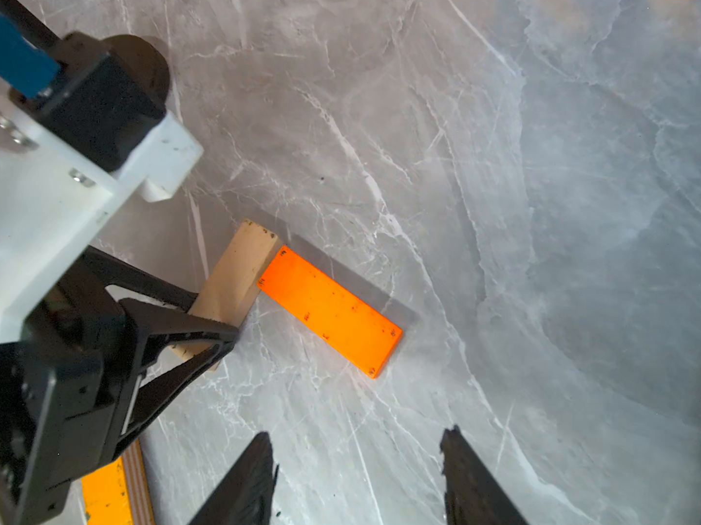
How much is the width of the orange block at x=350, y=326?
about 28 mm
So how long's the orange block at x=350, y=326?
about 88 mm
